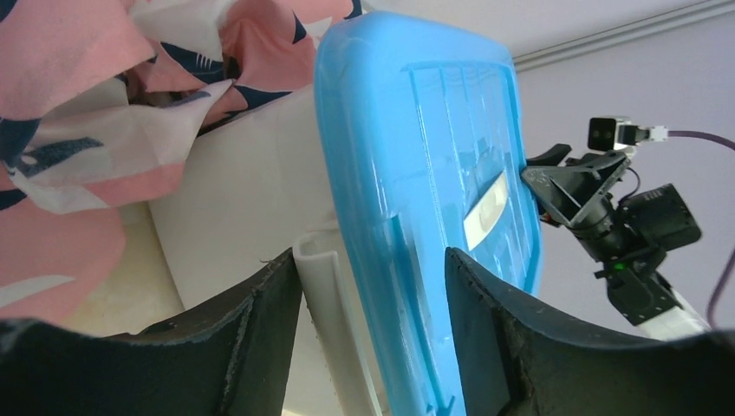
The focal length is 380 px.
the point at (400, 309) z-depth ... 137mm
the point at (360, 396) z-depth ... 140mm
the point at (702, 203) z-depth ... 730mm
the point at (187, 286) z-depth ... 241mm
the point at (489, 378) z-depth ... 92mm
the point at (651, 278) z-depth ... 442mm
